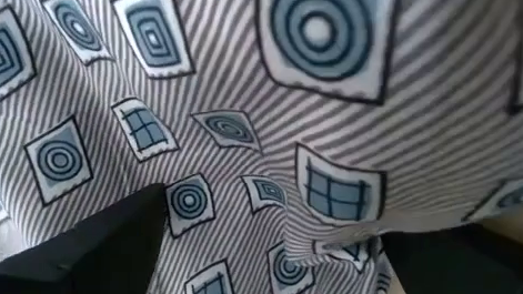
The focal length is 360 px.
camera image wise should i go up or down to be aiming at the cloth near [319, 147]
Up.
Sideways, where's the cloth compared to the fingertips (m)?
0.004 meters right.
